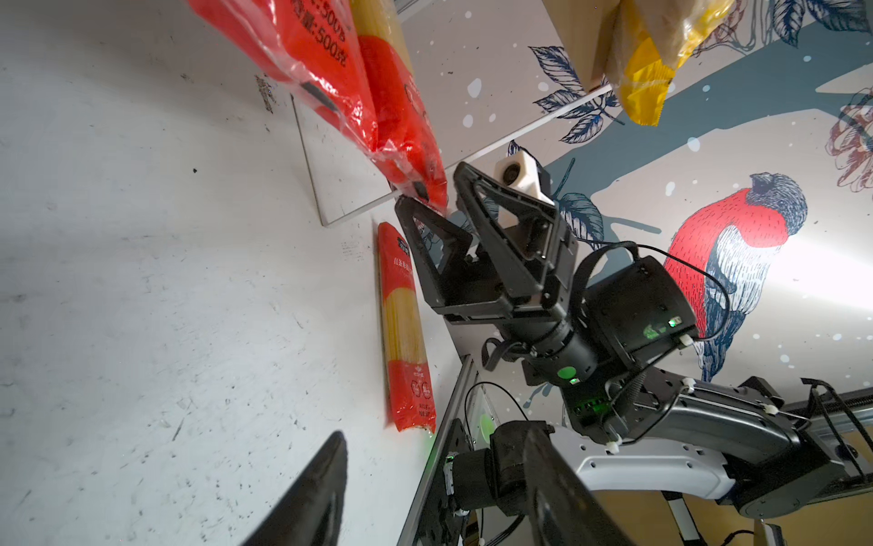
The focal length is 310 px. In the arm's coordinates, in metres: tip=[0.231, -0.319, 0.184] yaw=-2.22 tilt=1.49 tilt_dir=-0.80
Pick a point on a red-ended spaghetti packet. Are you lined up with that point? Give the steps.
Red-ended spaghetti packet: at (410, 391)
Spot straight below the gripper: (110, 541)
Error right in the image ≈ 0.195 m
Error up in the image ≈ 0.171 m
Image right, in the arm's axes = (cos(yaw), sin(yaw)) = (cos(-2.22), sin(-2.22)) = (-0.605, -0.797)
Image up, in the arm's axes = (-sin(yaw), cos(yaw)) = (0.797, -0.605)
Move = error right × image right + error up × image up = 0.195 × (-0.605, -0.797) + 0.171 × (0.797, -0.605) = (0.018, -0.259) m
Goal = tip + move = (0.231, -0.319) + (0.018, -0.259) = (0.249, -0.578) m
Distance to move = √(0.018² + (-0.259)²) = 0.260 m
Lined up (within 0.02 m)? 0.260 ≥ 0.02, so no
